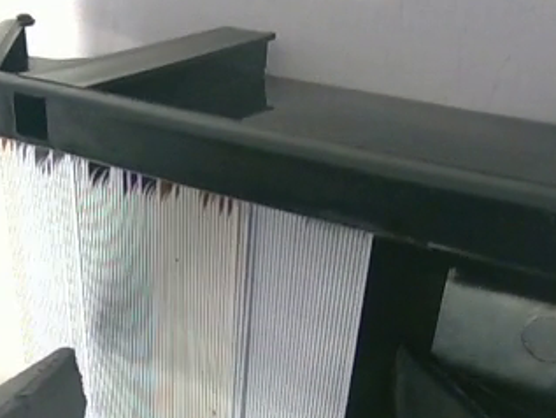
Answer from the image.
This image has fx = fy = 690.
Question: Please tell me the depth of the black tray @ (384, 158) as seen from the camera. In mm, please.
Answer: Around 81 mm.

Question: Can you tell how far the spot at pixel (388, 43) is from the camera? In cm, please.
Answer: Maybe 15.7 cm.

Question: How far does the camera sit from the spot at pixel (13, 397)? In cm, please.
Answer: I'd say 10.3 cm.

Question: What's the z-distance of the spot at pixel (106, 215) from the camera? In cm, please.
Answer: Approximately 13.3 cm.

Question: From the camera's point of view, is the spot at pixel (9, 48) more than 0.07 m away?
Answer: yes

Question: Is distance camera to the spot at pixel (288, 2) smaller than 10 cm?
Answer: no

